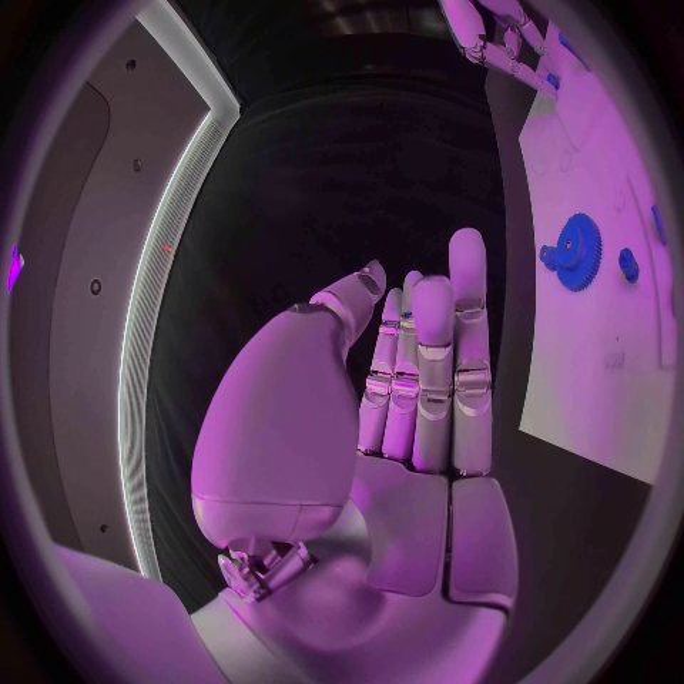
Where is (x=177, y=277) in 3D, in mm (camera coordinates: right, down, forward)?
(-1010, -321, 894)

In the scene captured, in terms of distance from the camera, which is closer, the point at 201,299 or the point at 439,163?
the point at 439,163

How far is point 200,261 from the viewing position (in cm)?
84.0

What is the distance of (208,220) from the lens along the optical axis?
2.857 feet

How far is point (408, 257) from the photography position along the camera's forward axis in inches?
22.57

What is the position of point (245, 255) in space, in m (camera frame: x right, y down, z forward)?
(-0.427, -0.303, 0.746)

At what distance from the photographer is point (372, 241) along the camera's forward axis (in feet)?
2.00

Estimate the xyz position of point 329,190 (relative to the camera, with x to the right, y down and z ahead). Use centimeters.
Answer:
(-6.0, -48.0, 67.4)

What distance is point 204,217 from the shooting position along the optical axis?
0.89 metres

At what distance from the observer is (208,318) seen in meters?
0.77

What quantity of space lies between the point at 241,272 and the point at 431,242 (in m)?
0.74

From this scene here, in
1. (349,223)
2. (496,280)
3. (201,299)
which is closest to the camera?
(496,280)

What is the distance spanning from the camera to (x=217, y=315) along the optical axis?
0.75 metres

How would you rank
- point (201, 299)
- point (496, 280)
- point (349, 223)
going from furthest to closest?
point (201, 299) → point (349, 223) → point (496, 280)

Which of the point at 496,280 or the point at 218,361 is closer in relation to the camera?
the point at 496,280

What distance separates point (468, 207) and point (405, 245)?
26.9cm

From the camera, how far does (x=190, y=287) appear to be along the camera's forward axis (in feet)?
2.75

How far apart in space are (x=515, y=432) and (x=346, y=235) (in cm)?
63.1

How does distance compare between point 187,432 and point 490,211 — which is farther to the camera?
point 187,432

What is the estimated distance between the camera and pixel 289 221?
705 millimetres

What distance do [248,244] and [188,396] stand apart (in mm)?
653

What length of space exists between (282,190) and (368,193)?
1.276 feet

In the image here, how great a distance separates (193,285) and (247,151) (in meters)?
0.71
